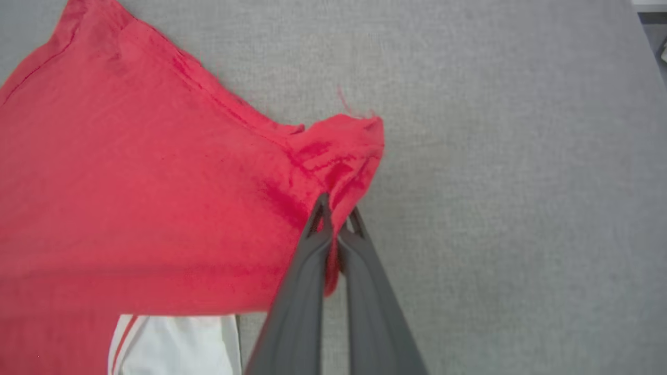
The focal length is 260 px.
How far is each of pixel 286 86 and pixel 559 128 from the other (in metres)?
0.200

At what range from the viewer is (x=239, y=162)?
18.3 cm

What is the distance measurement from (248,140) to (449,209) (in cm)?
15.4

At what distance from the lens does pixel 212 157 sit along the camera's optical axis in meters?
0.185

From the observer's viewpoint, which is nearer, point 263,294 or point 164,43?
point 263,294

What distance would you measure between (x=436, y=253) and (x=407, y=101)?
11.3cm

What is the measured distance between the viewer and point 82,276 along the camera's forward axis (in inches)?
6.44

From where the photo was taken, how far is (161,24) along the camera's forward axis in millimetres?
219

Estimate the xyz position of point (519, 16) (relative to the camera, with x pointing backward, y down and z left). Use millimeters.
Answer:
(-202, -140, -156)

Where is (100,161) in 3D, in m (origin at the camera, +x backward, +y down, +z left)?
(-0.182, -0.018, 0.172)

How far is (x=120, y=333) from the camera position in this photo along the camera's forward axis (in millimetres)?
161

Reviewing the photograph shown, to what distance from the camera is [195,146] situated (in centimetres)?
18.8

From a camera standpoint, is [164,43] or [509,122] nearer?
[509,122]

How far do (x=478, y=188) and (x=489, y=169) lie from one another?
0.65 inches

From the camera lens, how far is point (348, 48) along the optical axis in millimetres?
202

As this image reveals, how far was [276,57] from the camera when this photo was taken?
20.5 centimetres

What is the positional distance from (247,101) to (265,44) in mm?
52

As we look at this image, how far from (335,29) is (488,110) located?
0.136 metres

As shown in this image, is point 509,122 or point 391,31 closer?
point 509,122

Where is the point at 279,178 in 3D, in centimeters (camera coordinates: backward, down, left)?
(-17.7, -0.4, 3.7)

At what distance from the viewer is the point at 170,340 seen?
16.2cm
